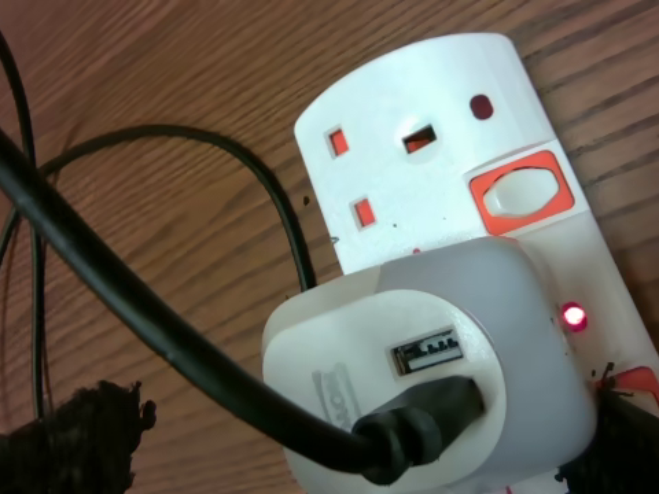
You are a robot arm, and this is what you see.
the red light @ (574, 309) fingertip range	2 inches.
the white adapter @ (440, 314) from fingertips, gripper axes	1 inch right, 1 inch up and 0 inches back.
